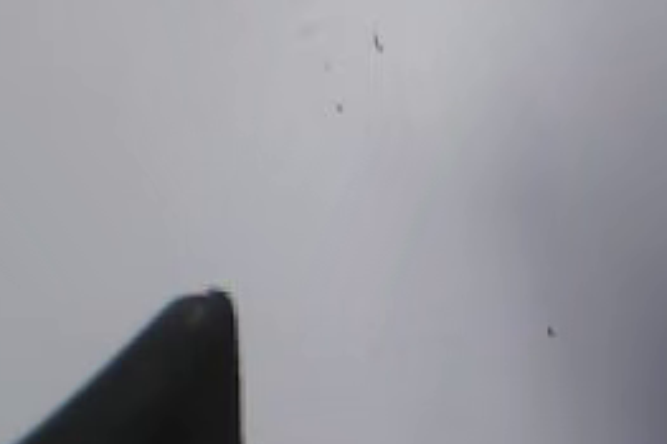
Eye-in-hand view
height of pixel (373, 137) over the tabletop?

0.0 inches.

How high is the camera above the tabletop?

14.0 inches.

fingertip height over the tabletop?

9.3 inches.

